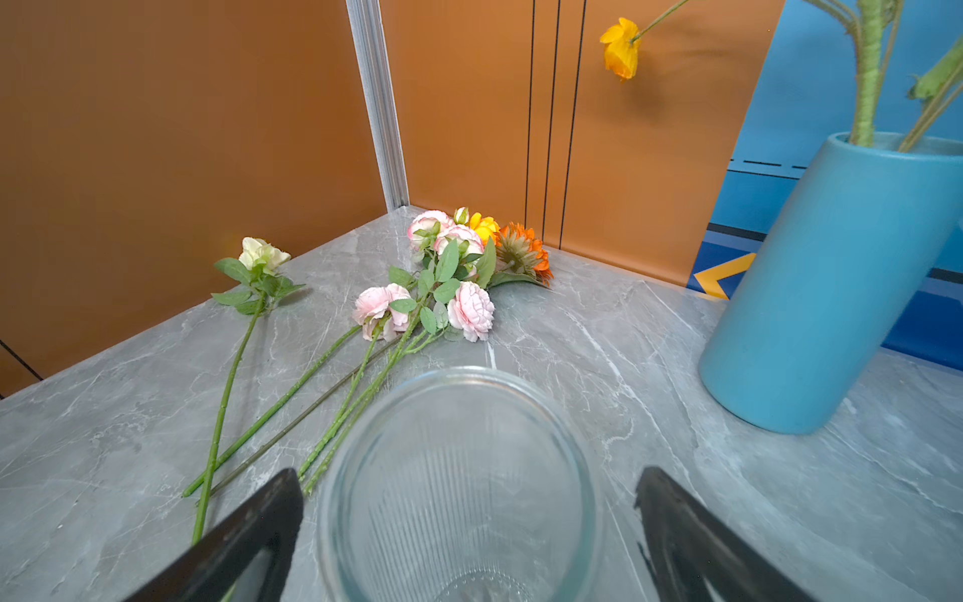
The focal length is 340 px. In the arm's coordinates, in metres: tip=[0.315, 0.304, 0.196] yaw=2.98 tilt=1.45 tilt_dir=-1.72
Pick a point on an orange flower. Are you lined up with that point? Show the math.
Orange flower: pixel (523, 258)
Spot straight below the gripper: below the image
Offset right in the image ≈ 0.070 m
Offset up in the image ≈ 0.363 m
Image right, in the arm's axes = (cos(yaw), sin(yaw)) = (cos(2.98), sin(2.98)) = (-0.987, 0.161)
Image up, in the arm's axes = (-sin(yaw), cos(yaw)) = (-0.161, -0.987)
Move = offset right × image right + offset up × image up = 0.070 × (-0.987, 0.161) + 0.363 × (-0.161, -0.987) = (-0.128, -0.347) m
New position = tip + move = (0.315, 0.304) + (-0.128, -0.347) = (0.187, -0.043) m
Distance to move = √((-0.128)² + (-0.347)²) = 0.370 m
Lined up (within 0.02 m)? 0.370 ≥ 0.02, so no
